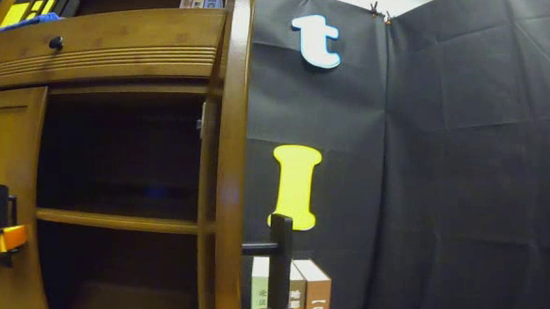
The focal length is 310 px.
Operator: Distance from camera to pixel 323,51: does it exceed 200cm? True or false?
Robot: False.
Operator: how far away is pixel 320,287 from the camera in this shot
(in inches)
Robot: 18.1in.
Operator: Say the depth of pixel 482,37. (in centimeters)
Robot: 75.9cm.
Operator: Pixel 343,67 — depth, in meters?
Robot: 1.118m.
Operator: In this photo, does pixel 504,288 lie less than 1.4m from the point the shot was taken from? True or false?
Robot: True.
